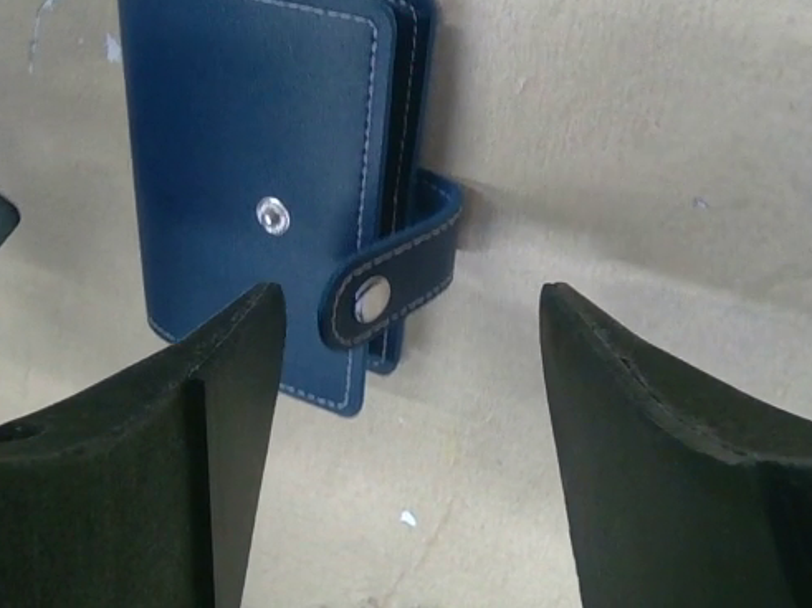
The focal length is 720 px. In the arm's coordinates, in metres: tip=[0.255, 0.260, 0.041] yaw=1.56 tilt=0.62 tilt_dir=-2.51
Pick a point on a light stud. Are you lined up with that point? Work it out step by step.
Light stud: pixel (272, 212)
Where the gripper would land if lowered vertically: (411, 296)
Error right in the image ≈ -0.039 m
Error up in the image ≈ 0.010 m
Image right, in the arm's axes = (cos(yaw), sin(yaw)) = (cos(1.56), sin(1.56)) = (0.011, 1.000)
Image up, in the arm's axes = (-sin(yaw), cos(yaw)) = (-1.000, 0.011)
Move = error right · image right + error up · image up = -0.039 · (0.011, 1.000) + 0.010 · (-1.000, 0.011) = (-0.010, -0.039) m
Goal = tip + move = (0.255, 0.260) + (-0.010, -0.039) = (0.245, 0.221) m
Length of the move = √((-0.010)² + (-0.039)²) = 0.040 m
Lined up (within 0.02 m)? 0.040 ≥ 0.02, so no
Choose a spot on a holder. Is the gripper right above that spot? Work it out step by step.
Holder: pixel (258, 146)
Where the gripper would land if lowered vertically: (411, 296)
Error right in the image ≈ -0.041 m
Error up in the image ≈ 0.026 m
Image right, in the arm's axes = (cos(yaw), sin(yaw)) = (cos(1.56), sin(1.56)) = (0.011, 1.000)
Image up, in the arm's axes = (-sin(yaw), cos(yaw)) = (-1.000, 0.011)
Move = error right · image right + error up · image up = -0.041 · (0.011, 1.000) + 0.026 · (-1.000, 0.011) = (-0.026, -0.041) m
Goal = tip + move = (0.255, 0.260) + (-0.026, -0.041) = (0.229, 0.219) m
Length of the move = √((-0.026)² + (-0.041)²) = 0.049 m
Lined up (within 0.02 m)? 0.049 ≥ 0.02, so no
